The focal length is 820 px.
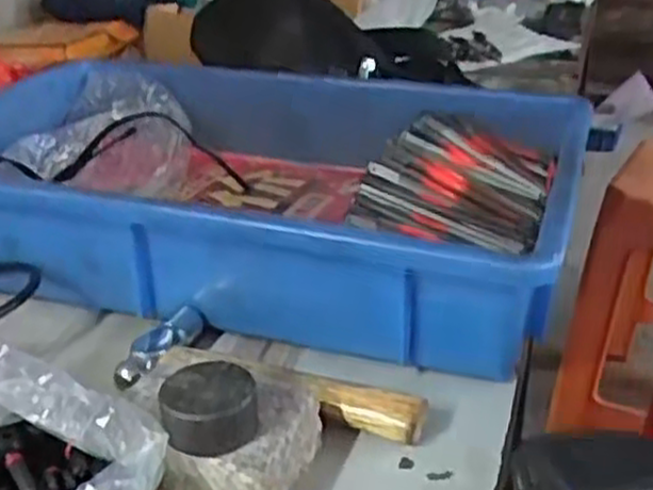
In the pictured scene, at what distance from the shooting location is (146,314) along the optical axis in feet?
1.53

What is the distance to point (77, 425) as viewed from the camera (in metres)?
0.32

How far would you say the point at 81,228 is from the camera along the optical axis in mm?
448

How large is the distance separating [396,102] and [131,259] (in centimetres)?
28.4

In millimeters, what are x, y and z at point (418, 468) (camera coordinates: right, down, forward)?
(40, 97, 355)

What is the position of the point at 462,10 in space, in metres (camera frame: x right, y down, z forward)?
(0.217, -0.373, 1.317)

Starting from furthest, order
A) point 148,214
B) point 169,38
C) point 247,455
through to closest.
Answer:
point 169,38 → point 148,214 → point 247,455

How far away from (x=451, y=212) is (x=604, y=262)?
2.554ft

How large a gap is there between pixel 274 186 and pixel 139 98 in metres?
0.14

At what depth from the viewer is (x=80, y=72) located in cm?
70.5

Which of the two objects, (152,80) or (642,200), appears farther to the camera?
(642,200)

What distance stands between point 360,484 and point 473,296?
10.2cm

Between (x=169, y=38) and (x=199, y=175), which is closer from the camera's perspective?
(x=199, y=175)

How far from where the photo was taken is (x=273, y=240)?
40.4 centimetres

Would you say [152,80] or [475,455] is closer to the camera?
[475,455]

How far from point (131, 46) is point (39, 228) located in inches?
19.73

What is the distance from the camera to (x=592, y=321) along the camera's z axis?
4.071 ft

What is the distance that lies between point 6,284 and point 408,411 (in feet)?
0.85

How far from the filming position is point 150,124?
668 mm

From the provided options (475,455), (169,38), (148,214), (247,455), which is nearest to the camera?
(247,455)

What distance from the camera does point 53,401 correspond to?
1.021 feet

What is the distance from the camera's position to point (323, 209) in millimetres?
600

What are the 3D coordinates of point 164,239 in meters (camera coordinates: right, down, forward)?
(-0.084, -0.003, 0.430)
